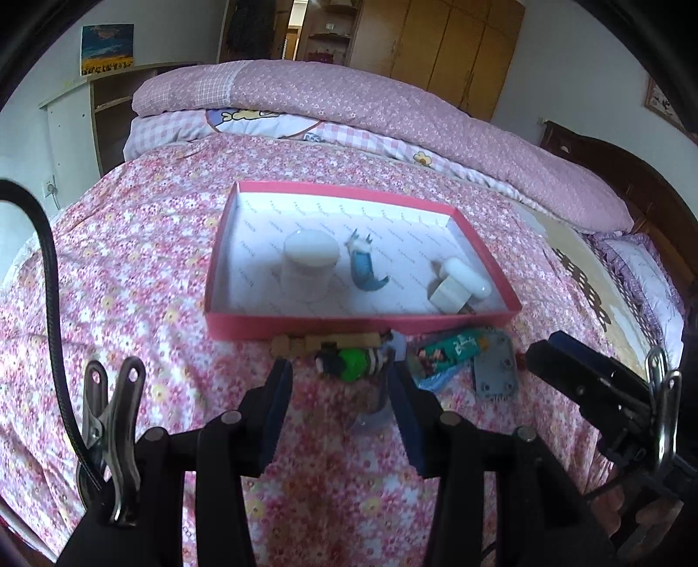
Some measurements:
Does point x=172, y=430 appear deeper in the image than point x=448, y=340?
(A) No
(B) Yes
(A) No
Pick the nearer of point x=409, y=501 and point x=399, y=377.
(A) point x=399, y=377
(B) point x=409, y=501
(A) point x=399, y=377
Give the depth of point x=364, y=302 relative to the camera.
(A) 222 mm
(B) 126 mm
(A) 222 mm
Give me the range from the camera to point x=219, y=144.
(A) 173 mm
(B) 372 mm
(B) 372 mm
